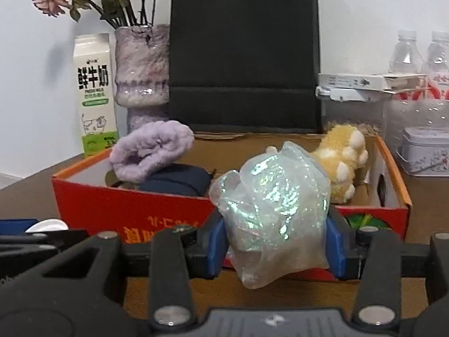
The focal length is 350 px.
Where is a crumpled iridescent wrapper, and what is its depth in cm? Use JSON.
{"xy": [275, 210], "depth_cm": 12.6}
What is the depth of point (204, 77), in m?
0.567
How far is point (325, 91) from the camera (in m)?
0.531
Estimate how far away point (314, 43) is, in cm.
51.4
